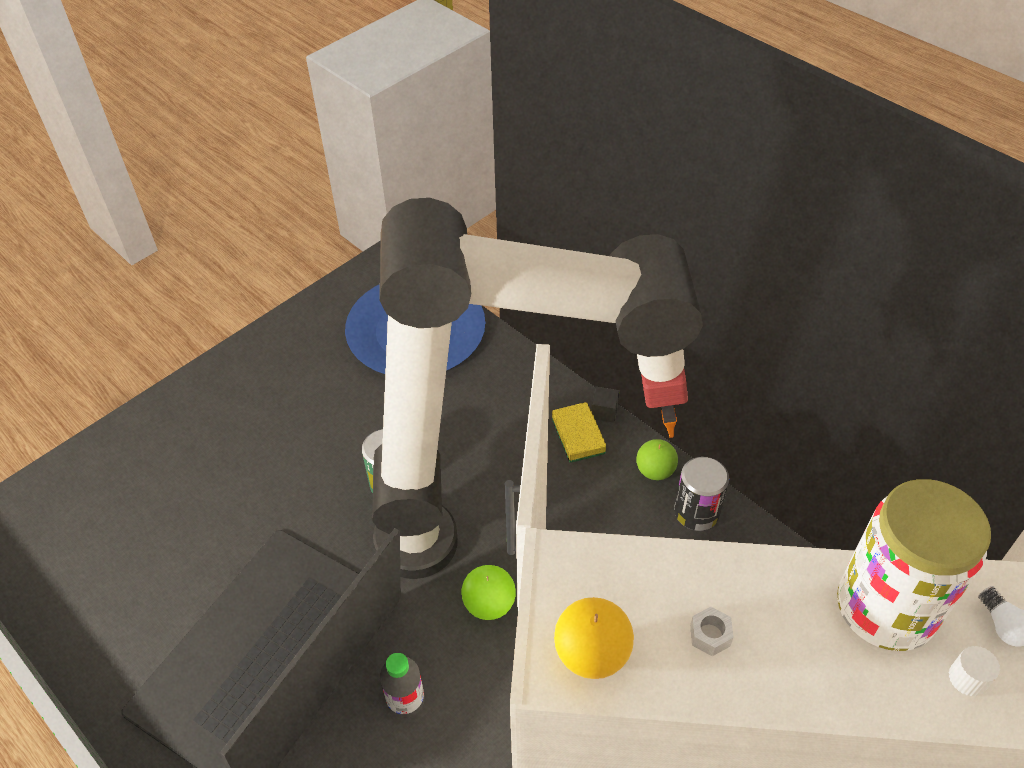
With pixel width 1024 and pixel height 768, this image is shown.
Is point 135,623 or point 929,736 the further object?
point 135,623

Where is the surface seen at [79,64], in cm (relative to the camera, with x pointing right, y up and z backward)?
(-108.1, 79.8, -249.4)

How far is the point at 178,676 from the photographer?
1.457m

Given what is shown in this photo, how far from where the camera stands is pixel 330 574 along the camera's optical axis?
5.120 ft

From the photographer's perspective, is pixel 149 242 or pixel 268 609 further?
pixel 149 242

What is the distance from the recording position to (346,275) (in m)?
2.004

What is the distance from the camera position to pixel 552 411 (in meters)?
1.745

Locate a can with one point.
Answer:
[701,493]

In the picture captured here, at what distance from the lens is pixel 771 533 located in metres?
1.610

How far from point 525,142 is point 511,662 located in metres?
1.111

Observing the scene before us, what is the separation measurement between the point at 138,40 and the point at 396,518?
2.992 m

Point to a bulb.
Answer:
[1004, 617]

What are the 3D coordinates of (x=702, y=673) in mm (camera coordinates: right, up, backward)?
(157, -238, -821)

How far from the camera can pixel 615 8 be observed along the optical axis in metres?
1.700

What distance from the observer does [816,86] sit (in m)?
1.495

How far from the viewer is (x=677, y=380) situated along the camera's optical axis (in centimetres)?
129.3

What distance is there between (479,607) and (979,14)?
3.055m

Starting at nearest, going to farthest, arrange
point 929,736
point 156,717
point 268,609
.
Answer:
point 929,736 → point 156,717 → point 268,609

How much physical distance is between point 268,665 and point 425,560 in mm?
276
